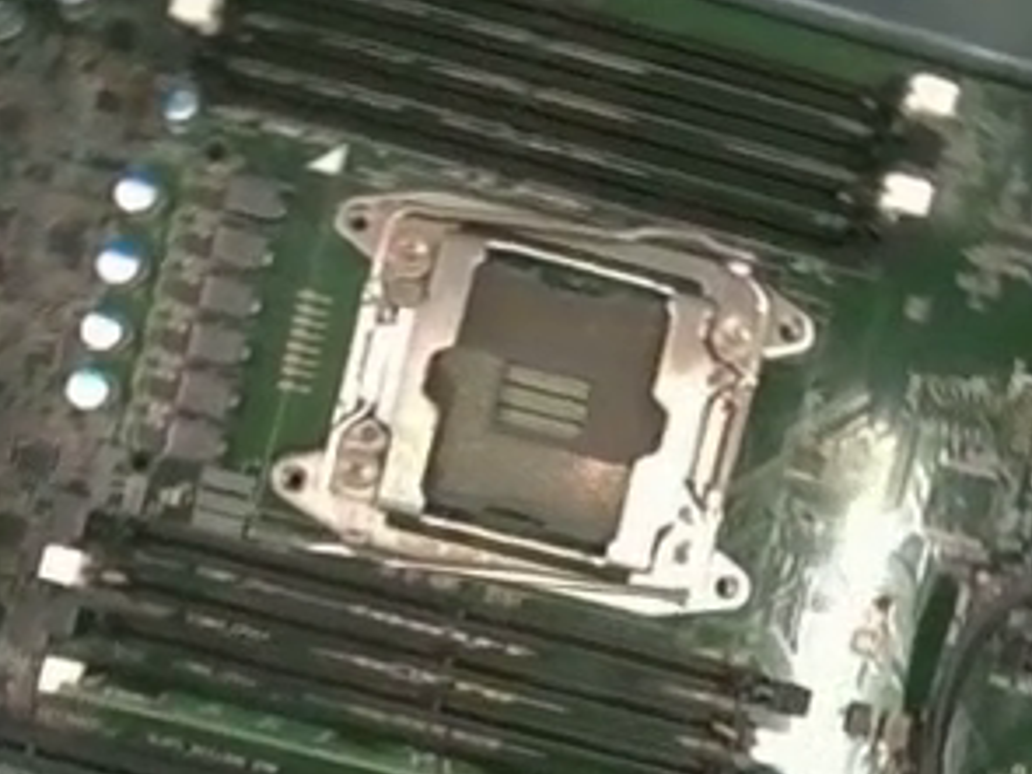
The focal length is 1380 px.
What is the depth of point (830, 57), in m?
0.292
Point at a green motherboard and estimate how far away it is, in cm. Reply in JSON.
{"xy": [110, 646], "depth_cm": 28.7}
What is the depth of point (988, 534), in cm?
29.7
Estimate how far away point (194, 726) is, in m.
0.293
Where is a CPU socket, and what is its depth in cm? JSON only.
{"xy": [550, 376], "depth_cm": 29.1}
